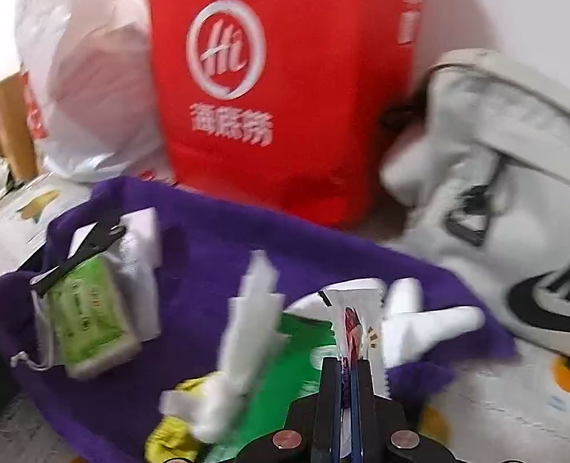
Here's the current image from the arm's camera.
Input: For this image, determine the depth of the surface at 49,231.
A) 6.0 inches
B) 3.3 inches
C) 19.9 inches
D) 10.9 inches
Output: D
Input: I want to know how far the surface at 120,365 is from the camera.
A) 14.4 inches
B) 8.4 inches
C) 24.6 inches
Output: B
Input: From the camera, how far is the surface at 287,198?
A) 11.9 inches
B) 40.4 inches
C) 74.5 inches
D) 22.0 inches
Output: A
